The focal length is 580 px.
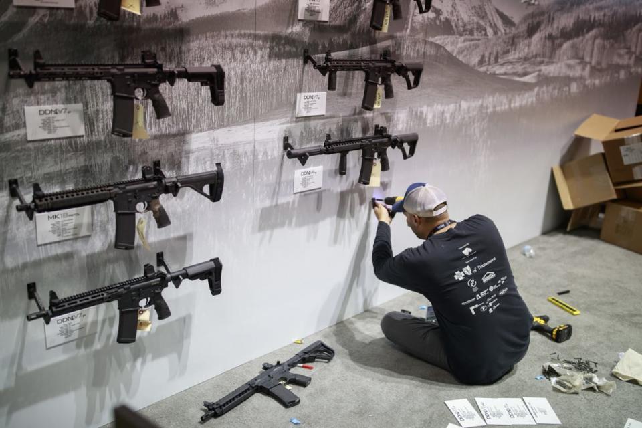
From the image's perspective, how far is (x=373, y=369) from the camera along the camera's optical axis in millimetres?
3268

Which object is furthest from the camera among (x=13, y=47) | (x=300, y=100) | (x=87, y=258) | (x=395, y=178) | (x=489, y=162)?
(x=489, y=162)

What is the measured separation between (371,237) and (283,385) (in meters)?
1.14

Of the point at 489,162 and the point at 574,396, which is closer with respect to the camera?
the point at 574,396

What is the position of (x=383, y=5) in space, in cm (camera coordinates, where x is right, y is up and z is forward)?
(33, 109, 306)

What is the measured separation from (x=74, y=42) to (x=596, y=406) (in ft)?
9.68

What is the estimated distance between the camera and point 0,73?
2.02 m

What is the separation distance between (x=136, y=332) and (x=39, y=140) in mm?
867

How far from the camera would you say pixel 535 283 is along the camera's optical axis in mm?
4512

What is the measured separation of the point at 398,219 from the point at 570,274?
172 cm

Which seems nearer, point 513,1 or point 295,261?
point 295,261

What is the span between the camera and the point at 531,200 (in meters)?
5.29

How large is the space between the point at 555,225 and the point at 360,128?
3.23 meters

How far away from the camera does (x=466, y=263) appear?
292 cm

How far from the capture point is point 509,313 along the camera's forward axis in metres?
3.09

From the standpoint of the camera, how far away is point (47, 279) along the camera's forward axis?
2.33m

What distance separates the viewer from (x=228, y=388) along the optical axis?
3.02 meters

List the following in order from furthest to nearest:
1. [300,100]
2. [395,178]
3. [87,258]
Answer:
1. [395,178]
2. [300,100]
3. [87,258]

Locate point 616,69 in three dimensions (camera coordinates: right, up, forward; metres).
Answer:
(2.82, 1.38, 5.58)

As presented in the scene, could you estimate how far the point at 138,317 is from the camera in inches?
98.0

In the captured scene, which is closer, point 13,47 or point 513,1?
point 13,47

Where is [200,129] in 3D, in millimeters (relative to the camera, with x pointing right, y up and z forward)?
(-536, 378, 2607)

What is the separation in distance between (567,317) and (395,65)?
2.10 metres
